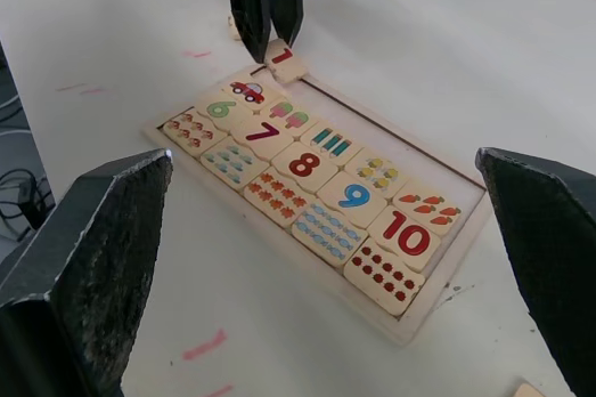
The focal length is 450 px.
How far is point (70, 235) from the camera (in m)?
0.063
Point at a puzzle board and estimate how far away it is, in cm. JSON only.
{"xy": [367, 211], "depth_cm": 25.4}
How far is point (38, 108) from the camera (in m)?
0.298
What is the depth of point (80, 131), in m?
0.286
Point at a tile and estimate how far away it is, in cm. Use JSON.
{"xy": [375, 269], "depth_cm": 22.9}
